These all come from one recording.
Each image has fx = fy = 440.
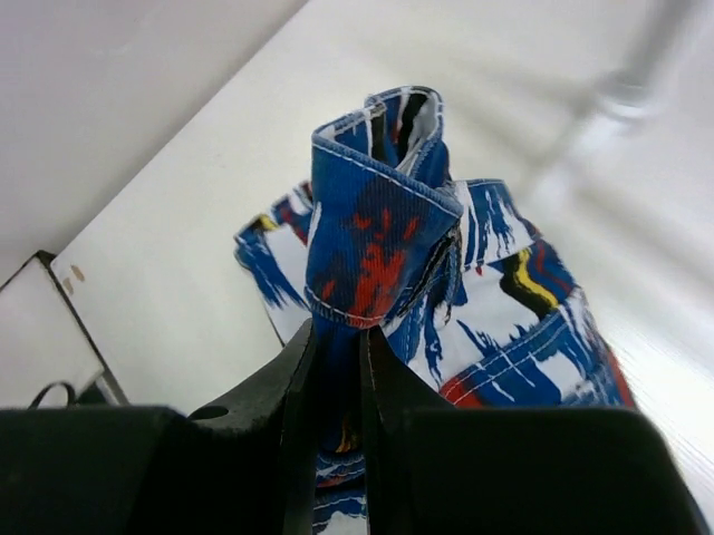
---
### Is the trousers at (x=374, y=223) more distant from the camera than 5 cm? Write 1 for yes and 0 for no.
1

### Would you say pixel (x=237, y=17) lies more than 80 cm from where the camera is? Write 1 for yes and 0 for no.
0

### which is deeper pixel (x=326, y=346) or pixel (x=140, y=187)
Pixel (x=140, y=187)

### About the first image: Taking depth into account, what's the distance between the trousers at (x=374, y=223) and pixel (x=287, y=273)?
35.4 cm

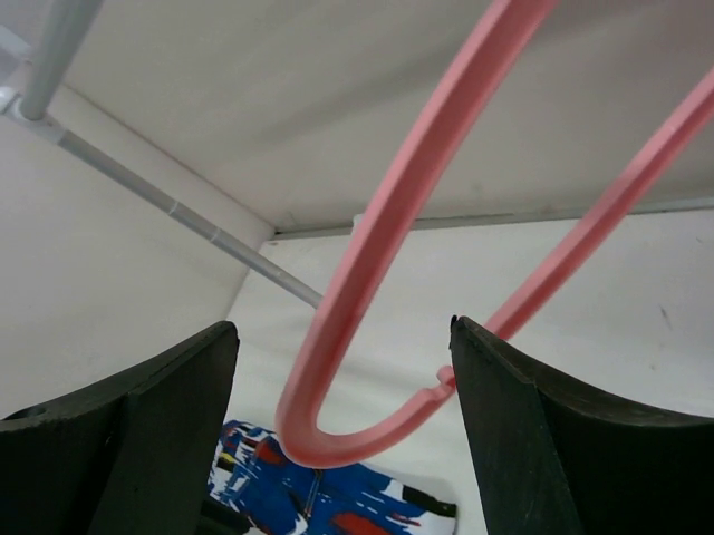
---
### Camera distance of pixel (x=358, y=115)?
56.1 cm

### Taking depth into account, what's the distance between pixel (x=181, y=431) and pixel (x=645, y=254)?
49.7 cm

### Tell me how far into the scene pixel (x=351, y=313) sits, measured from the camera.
14.2 cm

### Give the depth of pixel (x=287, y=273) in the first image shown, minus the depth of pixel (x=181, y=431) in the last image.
34.3 cm

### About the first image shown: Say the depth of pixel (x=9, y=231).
49.7 cm

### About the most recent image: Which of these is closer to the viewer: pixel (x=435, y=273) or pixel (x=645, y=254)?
Pixel (x=645, y=254)

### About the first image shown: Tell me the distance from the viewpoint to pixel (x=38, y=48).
40.2 cm

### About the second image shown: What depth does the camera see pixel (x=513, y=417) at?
8.9 cm

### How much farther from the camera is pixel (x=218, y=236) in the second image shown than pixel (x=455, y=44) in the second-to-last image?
11.1 cm

